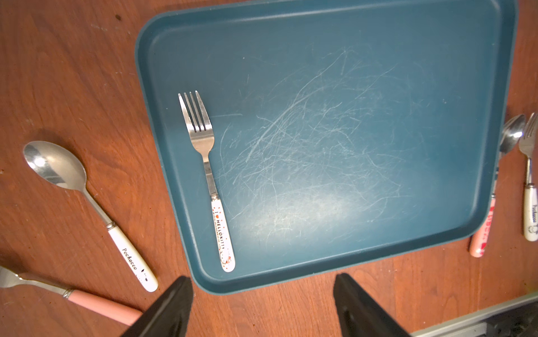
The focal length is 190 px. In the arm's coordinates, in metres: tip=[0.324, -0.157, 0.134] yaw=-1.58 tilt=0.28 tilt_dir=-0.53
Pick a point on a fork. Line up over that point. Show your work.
Fork: pixel (207, 175)
Spot straight below the gripper: (251, 194)
Offset right in the image ≈ -0.045 m
Offset up in the image ≈ 0.024 m
Image right, in the arm's axes = (cos(yaw), sin(yaw)) = (cos(-1.58), sin(-1.58)) = (-0.009, -1.000)
Image up, in the arm's axes = (-sin(yaw), cos(yaw)) = (1.000, -0.009)
Move = offset right × image right + offset up × image up = -0.045 × (-0.009, -1.000) + 0.024 × (1.000, -0.009) = (0.024, 0.045) m
New position = tip + move = (0.324, -0.157) + (0.024, 0.045) = (0.348, -0.112) m
Length of the move = √(0.024² + 0.045²) = 0.051 m
Lined up before moving (within 0.02 m)? 0.051 ≥ 0.02, so no
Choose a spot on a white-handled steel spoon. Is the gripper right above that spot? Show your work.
White-handled steel spoon: pixel (87, 198)
Spot straight below the gripper: (251, 194)
Offset right in the image ≈ -0.162 m
Offset up in the image ≈ 0.005 m (as if seen from straight overhead; perspective puts the point's pixel below the landing spot)
Image right, in the arm's axes = (cos(yaw), sin(yaw)) = (cos(-1.58), sin(-1.58)) = (-0.009, -1.000)
Image up, in the arm's axes = (-sin(yaw), cos(yaw)) = (1.000, -0.009)
Move = offset right × image right + offset up × image up = -0.162 × (-0.009, -1.000) + 0.005 × (1.000, -0.009) = (0.006, 0.162) m
New position = tip + move = (0.324, -0.157) + (0.006, 0.162) = (0.330, 0.005) m
Length of the move = √(0.006² + 0.162²) = 0.162 m
Lined up (within 0.02 m)? 0.162 ≥ 0.02, so no
